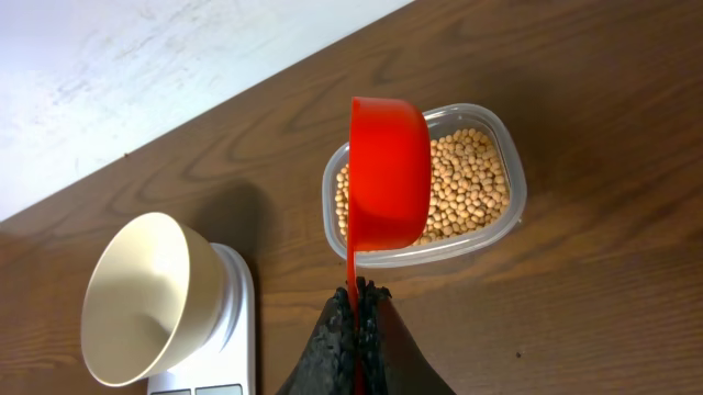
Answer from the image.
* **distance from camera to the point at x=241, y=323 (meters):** 0.380
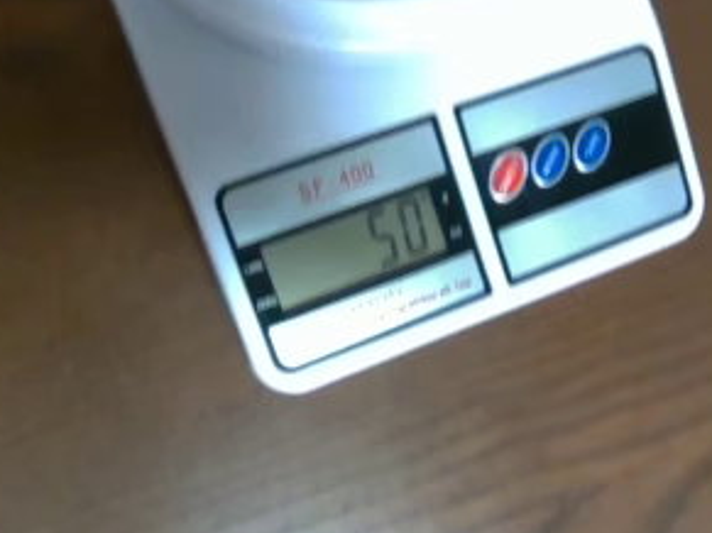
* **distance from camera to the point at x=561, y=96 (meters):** 0.239
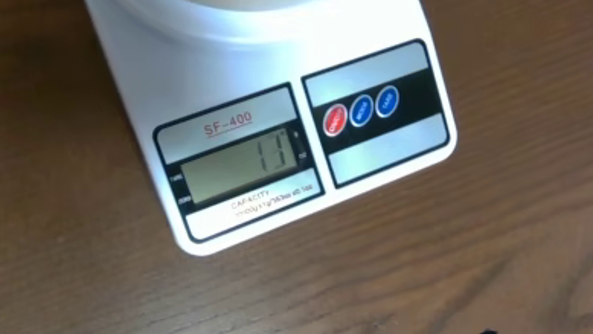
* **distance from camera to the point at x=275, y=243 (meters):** 0.244
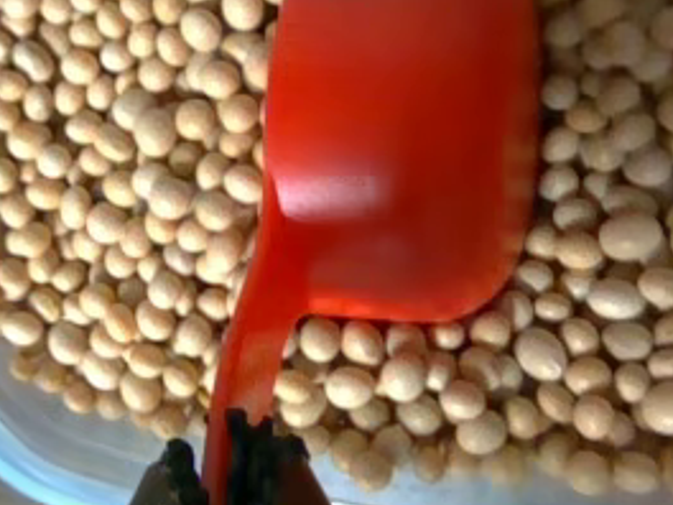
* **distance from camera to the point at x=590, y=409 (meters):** 0.133
